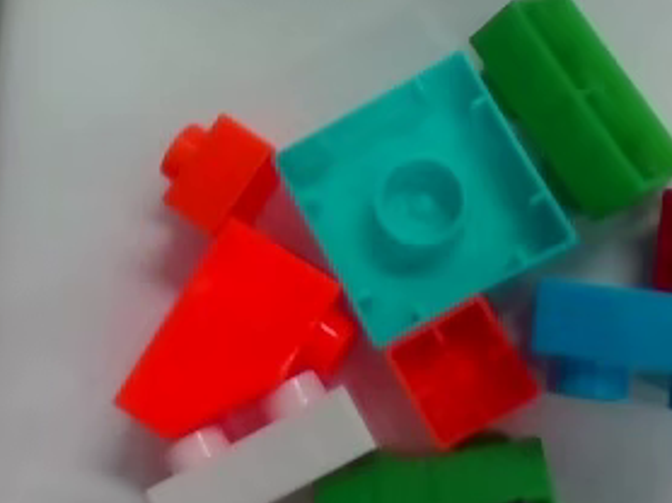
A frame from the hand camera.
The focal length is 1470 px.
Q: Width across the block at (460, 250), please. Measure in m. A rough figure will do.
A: about 0.03 meters
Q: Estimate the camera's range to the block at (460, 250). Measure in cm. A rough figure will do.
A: about 21 centimeters
